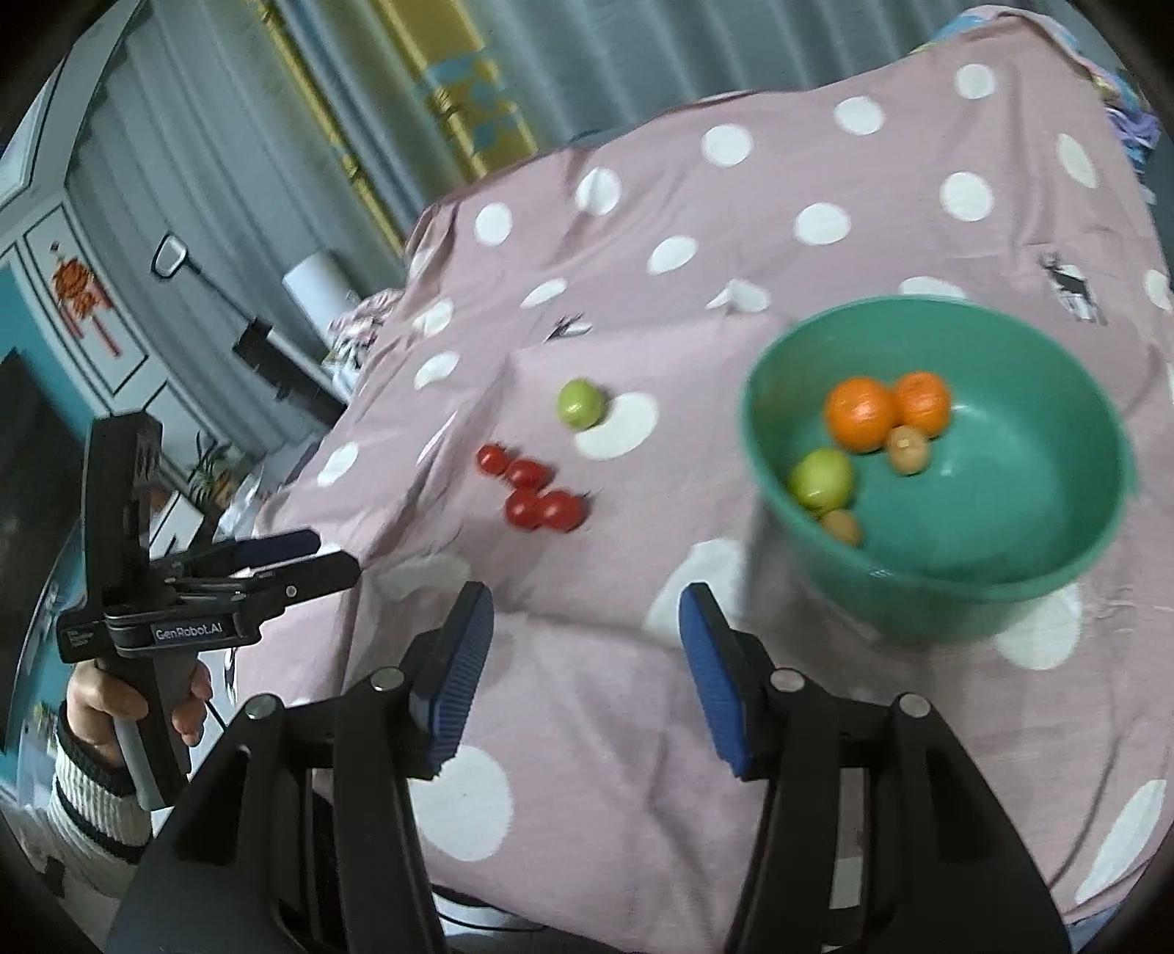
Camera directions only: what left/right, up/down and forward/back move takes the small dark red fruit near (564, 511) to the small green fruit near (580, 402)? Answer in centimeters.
Right 0.9 cm / up 8.2 cm / forward 6.4 cm.

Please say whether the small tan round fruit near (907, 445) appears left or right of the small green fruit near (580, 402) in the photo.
Right.

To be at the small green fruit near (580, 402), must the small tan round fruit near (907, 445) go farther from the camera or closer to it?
Farther.

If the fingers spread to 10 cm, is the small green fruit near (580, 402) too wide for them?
No.

